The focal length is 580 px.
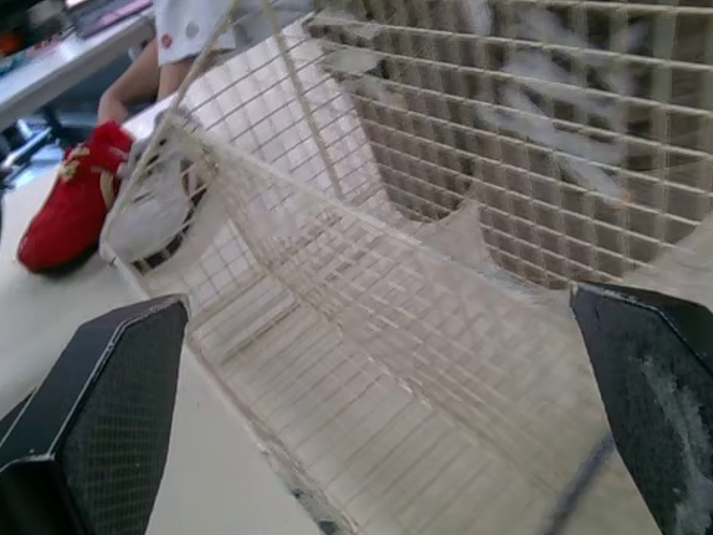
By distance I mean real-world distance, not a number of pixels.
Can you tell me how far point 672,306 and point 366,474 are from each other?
0.223m

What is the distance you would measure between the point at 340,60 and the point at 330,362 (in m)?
0.166

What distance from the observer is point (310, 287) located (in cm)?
38.6

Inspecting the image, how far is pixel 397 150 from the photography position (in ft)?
0.997

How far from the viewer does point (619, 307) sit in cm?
8.7

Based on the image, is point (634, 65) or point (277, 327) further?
point (277, 327)

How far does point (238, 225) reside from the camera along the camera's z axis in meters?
0.376

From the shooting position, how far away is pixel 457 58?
217 mm

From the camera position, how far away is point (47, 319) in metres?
0.450

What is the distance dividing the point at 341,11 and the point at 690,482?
235 mm

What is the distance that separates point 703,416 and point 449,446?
21.9cm

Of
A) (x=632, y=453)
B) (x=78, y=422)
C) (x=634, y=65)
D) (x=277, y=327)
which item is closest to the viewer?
(x=78, y=422)

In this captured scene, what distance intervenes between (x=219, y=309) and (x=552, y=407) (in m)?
0.232

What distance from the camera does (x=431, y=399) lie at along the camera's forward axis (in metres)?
0.296

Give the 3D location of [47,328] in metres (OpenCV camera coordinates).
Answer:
(-0.244, 0.048, 0.442)

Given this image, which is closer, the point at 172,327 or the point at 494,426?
the point at 172,327

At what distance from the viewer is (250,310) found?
39.0cm

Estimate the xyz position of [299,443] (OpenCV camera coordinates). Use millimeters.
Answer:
(-31, 93, 301)

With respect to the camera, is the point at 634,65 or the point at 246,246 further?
the point at 246,246

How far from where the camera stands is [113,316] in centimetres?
8.1

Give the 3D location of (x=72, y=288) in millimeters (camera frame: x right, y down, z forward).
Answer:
(-240, 18, 474)

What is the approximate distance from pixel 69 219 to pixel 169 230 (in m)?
0.105

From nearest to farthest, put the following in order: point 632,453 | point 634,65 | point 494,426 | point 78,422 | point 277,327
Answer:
1. point 78,422
2. point 632,453
3. point 634,65
4. point 494,426
5. point 277,327
